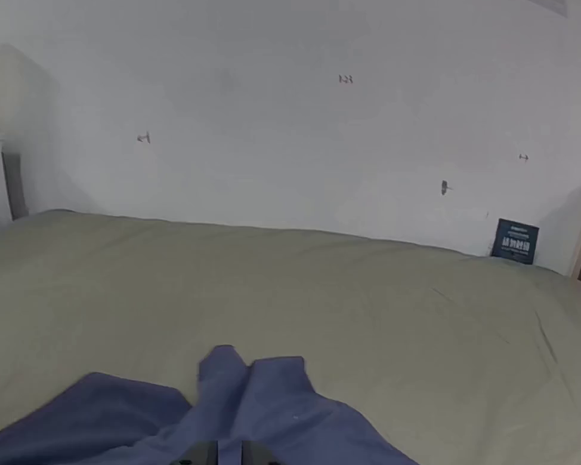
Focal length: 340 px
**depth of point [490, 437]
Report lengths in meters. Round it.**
roughly 0.31 m

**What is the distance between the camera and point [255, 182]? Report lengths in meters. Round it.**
roughly 1.07 m

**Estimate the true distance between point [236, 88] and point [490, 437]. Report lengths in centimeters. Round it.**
roughly 104 cm

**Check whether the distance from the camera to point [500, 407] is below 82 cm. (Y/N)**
Y

